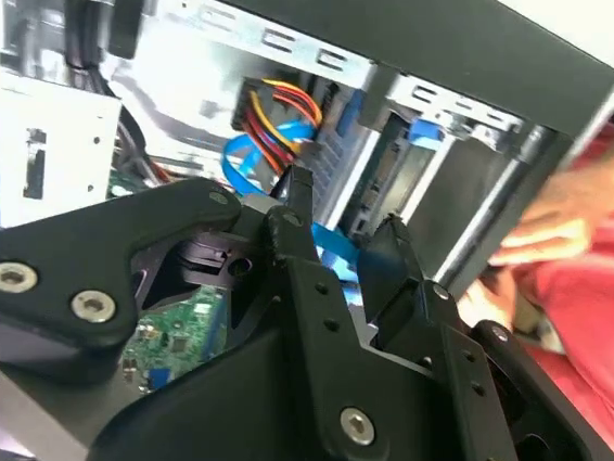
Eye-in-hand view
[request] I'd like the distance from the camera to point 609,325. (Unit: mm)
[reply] 636
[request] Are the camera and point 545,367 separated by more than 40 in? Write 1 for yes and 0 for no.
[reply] 0
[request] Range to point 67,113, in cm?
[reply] 14.8
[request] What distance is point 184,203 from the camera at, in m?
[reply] 0.100
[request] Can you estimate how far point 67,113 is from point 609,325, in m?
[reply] 0.750
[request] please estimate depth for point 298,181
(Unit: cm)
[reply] 14.6
